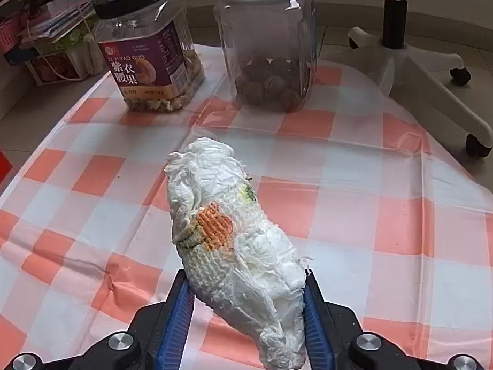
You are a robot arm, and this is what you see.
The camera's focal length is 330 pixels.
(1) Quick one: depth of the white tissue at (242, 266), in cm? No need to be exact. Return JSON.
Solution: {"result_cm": 10}
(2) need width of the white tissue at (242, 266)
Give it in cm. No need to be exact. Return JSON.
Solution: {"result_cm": 4}
